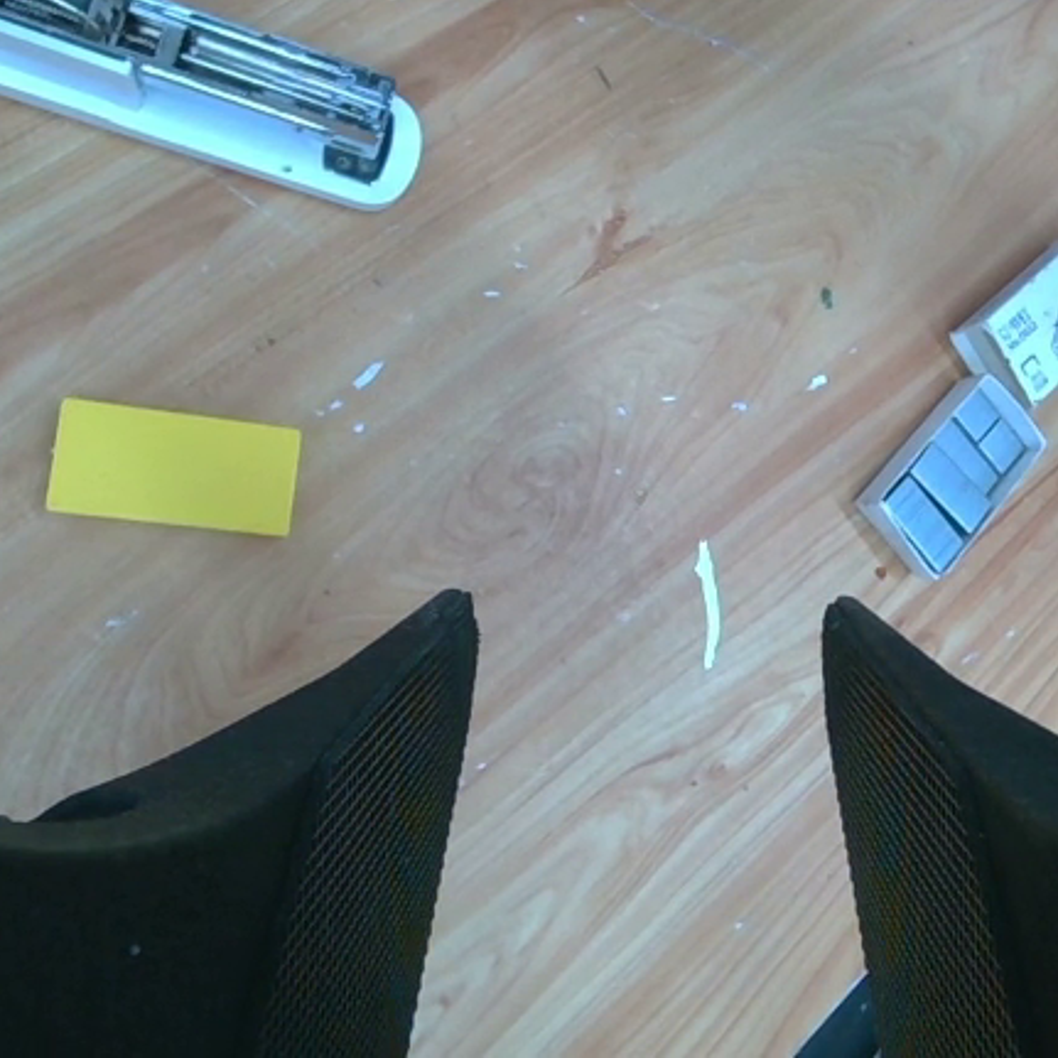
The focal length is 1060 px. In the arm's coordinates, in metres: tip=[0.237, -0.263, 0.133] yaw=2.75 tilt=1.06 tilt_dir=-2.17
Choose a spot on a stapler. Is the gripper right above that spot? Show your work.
Stapler: at (55, 33)
Going straight down, the gripper lands at: (475, 622)
Gap right in the picture ≈ -0.100 m
Gap up in the picture ≈ 0.116 m
Picture right, in the arm's axes = (cos(yaw), sin(yaw)) = (cos(2.75), sin(2.75)) = (-0.924, 0.382)
Picture up, in the arm's axes = (-sin(yaw), cos(yaw)) = (-0.382, -0.924)
Move = gap right × picture right + gap up × picture up = -0.100 × (-0.924, 0.382) + 0.116 × (-0.382, -0.924) = (0.048, -0.145) m
New position = tip + move = (0.237, -0.263) + (0.048, -0.145) = (0.285, -0.408) m
Length of the move = √(0.048² + (-0.145)²) = 0.153 m
Lined up (within 0.02 m)? 0.153 ≥ 0.02, so no
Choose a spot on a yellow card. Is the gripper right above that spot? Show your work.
Yellow card: at (150, 467)
Going straight down, the gripper lands at: (475, 622)
Gap right in the picture ≈ -0.076 m
Gap up in the picture ≈ 0.031 m
Picture right, in the arm's axes = (cos(yaw), sin(yaw)) = (cos(2.75), sin(2.75)) = (-0.924, 0.382)
Picture up, in the arm's axes = (-sin(yaw), cos(yaw)) = (-0.382, -0.924)
Move = gap right × picture right + gap up × picture up = -0.076 × (-0.924, 0.382) + 0.031 × (-0.382, -0.924) = (0.058, -0.058) m
New position = tip + move = (0.237, -0.263) + (0.058, -0.058) = (0.295, -0.321) m
Length of the move = √(0.058² + (-0.058)²) = 0.082 m
Lined up (within 0.02 m)? 0.082 ≥ 0.02, so no
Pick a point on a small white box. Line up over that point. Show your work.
Small white box: at (1032, 335)
Going straight down, the gripper lands at: (475, 622)
Gap right in the picture ≈ 0.158 m
Gap up in the picture ≈ 0.089 m
Picture right, in the arm's axes = (cos(yaw), sin(yaw)) = (cos(2.75), sin(2.75)) = (-0.924, 0.382)
Picture up, in the arm's axes = (-sin(yaw), cos(yaw)) = (-0.382, -0.924)
Move = gap right × picture right + gap up × picture up = 0.158 × (-0.924, 0.382) + 0.089 × (-0.382, -0.924) = (-0.180, -0.022) m
New position = tip + move = (0.237, -0.263) + (-0.180, -0.022) = (0.057, -0.285) m
Length of the move = √((-0.180)² + (-0.022)²) = 0.181 m
Lined up before the move (within 0.02 m)? 0.181 ≥ 0.02, so no
